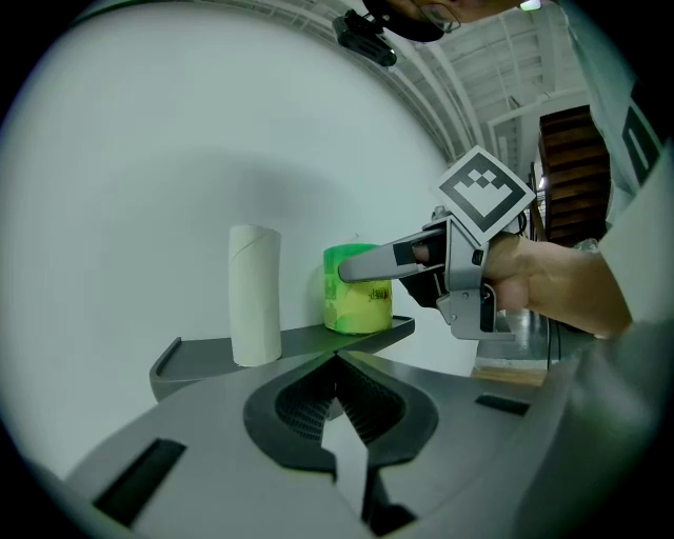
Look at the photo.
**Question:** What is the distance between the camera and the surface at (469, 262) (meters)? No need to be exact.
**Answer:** Its depth is about 0.10 m.

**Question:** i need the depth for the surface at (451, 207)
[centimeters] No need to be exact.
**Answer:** It's roughly 11 cm from the lens.

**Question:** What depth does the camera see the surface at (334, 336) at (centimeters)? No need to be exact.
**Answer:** About 17 cm from the camera.

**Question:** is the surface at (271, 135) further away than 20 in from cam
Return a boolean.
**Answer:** false

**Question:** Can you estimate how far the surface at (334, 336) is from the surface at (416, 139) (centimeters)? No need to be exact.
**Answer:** I'd say 119 cm.

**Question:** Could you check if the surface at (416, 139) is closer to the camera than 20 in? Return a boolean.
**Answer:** false

